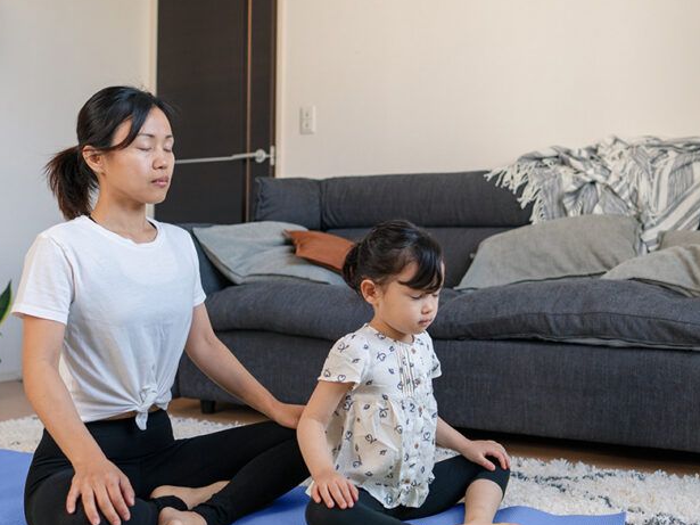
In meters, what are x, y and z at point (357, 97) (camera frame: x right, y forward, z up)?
(0.04, 3.92, 0.72)

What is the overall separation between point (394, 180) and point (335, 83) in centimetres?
81

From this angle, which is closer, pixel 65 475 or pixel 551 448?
pixel 65 475

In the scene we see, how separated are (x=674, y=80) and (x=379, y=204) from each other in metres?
1.15

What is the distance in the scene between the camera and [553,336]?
220 cm

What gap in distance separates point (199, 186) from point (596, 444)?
2543mm

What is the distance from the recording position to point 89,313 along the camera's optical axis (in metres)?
1.50

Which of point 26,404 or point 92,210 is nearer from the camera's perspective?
point 92,210

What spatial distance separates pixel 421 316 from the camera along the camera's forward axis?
147 centimetres

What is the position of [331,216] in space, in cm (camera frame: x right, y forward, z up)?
(-7, 349, 18)

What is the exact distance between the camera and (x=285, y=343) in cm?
268

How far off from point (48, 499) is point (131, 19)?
3556 mm

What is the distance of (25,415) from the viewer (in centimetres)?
297

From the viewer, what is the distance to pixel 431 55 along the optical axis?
12.1 feet

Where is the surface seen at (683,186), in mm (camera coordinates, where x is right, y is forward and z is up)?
(1060, 2776, 243)

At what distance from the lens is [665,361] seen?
6.68 ft

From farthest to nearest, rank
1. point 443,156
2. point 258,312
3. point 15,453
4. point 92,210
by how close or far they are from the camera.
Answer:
1. point 443,156
2. point 258,312
3. point 15,453
4. point 92,210

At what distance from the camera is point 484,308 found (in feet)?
7.69

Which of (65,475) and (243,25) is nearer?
(65,475)

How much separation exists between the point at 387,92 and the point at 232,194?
901 mm

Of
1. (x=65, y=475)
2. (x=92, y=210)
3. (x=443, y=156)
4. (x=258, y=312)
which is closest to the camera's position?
(x=65, y=475)

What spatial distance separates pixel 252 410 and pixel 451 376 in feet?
2.77

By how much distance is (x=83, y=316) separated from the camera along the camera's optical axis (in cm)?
150
